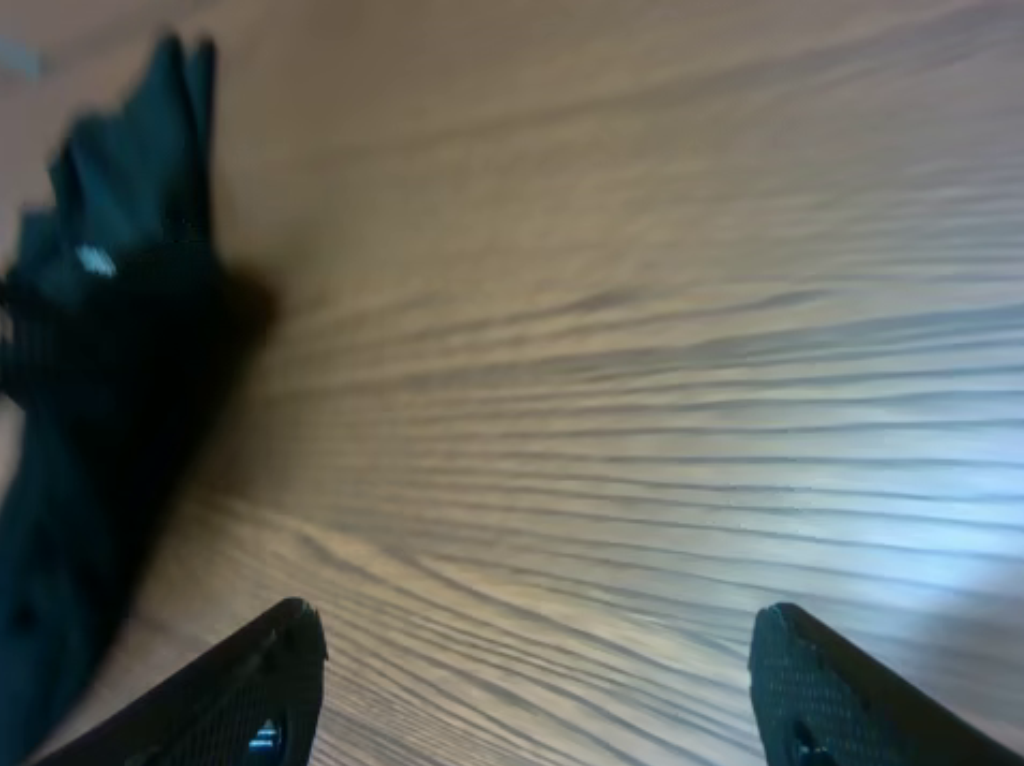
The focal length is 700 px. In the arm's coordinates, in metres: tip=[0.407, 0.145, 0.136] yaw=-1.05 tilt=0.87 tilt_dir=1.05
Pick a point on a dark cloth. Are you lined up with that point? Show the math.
Dark cloth: pixel (114, 419)
Spot straight below the gripper: (779, 616)
Error right in the image ≈ -0.322 m
Error up in the image ≈ 0.091 m
Image right, in the arm's axes = (cos(yaw), sin(yaw)) = (cos(-1.05), sin(-1.05)) = (0.498, -0.867)
Image up, in the arm's axes = (-sin(yaw), cos(yaw)) = (0.867, 0.498)
Move = error right × image right + error up × image up = -0.322 × (0.498, -0.867) + 0.091 × (0.867, 0.498) = (-0.081, 0.324) m
Goal = tip + move = (0.407, 0.145) + (-0.081, 0.324) = (0.326, 0.469) m
Distance to move = √((-0.081)² + 0.324²) = 0.334 m
Lined up (within 0.02 m)? 0.334 ≥ 0.02, so no
